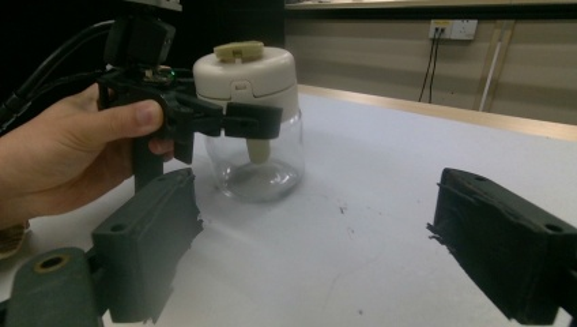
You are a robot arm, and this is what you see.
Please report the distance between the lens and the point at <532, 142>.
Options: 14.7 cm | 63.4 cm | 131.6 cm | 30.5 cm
30.5 cm
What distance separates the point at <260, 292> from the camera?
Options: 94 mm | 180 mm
180 mm
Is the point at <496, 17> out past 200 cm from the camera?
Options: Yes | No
No
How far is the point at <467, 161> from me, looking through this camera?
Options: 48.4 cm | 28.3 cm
28.3 cm
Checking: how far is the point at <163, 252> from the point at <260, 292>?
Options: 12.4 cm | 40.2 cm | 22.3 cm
12.4 cm
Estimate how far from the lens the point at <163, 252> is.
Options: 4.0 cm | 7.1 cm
7.1 cm
